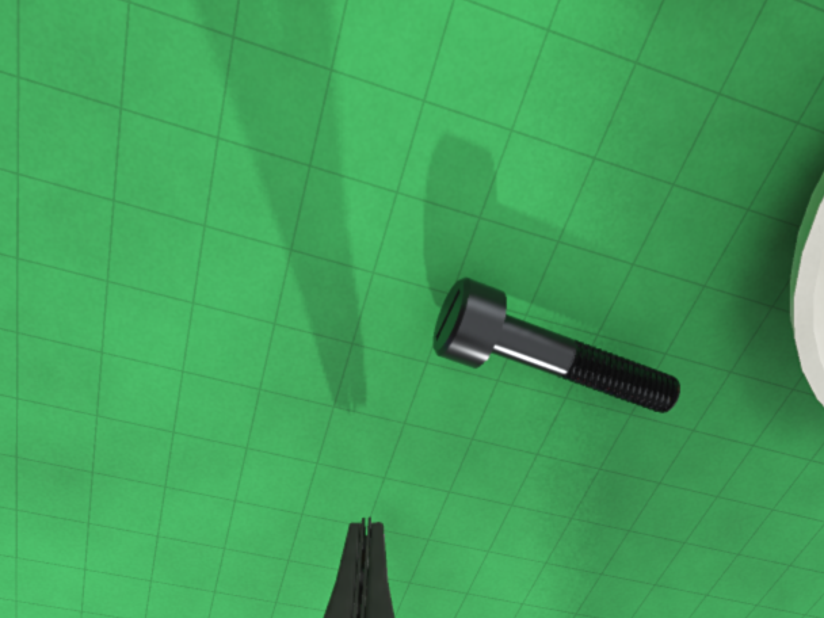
Q1. In this image, is the point at <134, 178> less than 50 mm from the tips of the fingers? True or false?
A1. False

Q2. Along the direction of approach, how far does the point at <492, 83> lie ahead of the tips?
A2. About 20 mm

Q3. Which side of the fingers is the bolt @ <487, 330> on, and how far over?
A3. Right: 22 mm

